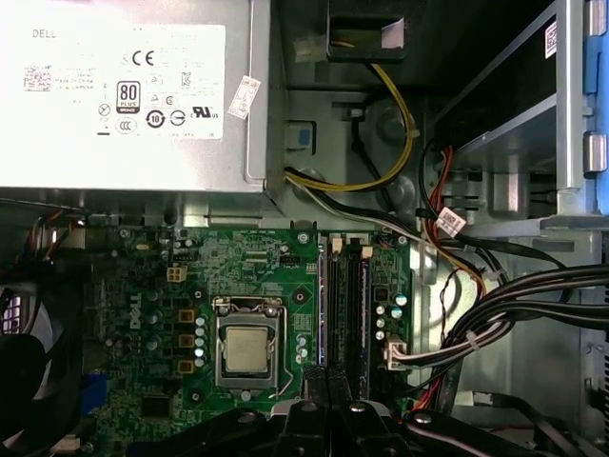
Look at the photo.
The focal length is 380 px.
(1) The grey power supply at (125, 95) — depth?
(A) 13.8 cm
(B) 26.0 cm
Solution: A
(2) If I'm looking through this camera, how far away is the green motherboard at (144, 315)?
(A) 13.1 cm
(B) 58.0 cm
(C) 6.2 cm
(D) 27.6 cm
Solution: D
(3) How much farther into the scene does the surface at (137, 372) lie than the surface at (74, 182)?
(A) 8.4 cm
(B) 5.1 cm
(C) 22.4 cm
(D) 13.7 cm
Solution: D
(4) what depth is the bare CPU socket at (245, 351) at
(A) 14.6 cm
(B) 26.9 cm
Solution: B
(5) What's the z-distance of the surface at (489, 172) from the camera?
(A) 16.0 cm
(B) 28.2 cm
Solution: B
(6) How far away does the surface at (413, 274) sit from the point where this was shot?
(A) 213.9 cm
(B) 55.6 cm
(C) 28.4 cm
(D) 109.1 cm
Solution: C
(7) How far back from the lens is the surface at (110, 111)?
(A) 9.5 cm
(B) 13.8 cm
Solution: B
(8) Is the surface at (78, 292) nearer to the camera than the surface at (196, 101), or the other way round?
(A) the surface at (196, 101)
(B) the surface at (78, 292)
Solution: A
